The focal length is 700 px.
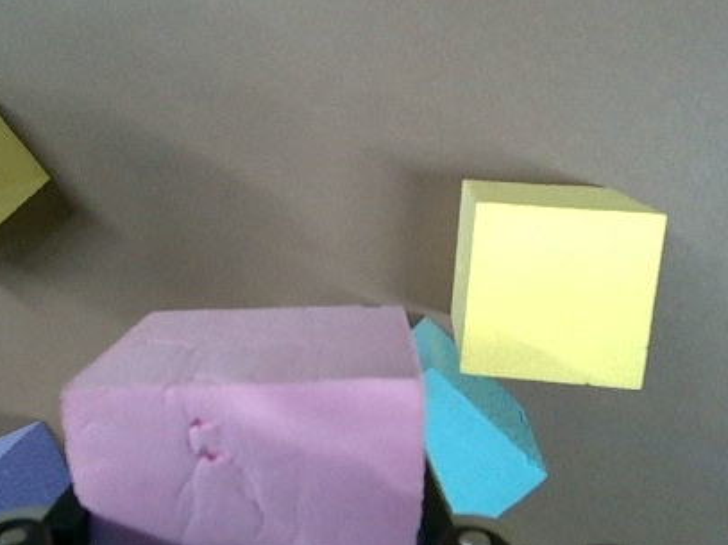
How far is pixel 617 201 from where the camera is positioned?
0.837 feet

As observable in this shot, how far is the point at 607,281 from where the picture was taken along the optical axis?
0.762ft

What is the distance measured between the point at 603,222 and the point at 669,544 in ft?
0.57

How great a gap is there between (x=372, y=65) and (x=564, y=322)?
0.13 meters

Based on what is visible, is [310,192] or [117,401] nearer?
[117,401]

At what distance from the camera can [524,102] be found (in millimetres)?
281

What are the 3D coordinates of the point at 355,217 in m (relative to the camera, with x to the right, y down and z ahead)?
(-0.004, -0.024, 0.297)

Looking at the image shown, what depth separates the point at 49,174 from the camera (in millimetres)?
302

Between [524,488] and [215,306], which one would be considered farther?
[215,306]

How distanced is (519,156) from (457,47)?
0.167ft

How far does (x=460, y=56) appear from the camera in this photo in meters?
0.28

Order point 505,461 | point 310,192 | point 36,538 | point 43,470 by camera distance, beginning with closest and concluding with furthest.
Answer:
point 36,538, point 505,461, point 310,192, point 43,470

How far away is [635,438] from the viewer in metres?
0.31

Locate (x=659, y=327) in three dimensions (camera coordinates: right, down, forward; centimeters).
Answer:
(12.2, 2.3, 29.9)

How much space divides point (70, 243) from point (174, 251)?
0.05 metres

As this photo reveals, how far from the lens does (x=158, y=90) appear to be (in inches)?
11.41

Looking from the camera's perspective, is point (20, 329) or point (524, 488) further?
point (20, 329)

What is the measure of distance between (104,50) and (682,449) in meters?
0.30

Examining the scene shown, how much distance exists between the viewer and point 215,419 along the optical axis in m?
0.11

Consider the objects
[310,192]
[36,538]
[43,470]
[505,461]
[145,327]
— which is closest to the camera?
[36,538]

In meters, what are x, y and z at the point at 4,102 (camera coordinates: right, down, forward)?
(-0.162, -0.076, 0.296)

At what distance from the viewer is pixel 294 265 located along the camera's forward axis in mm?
304

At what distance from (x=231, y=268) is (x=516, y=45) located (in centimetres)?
15.2
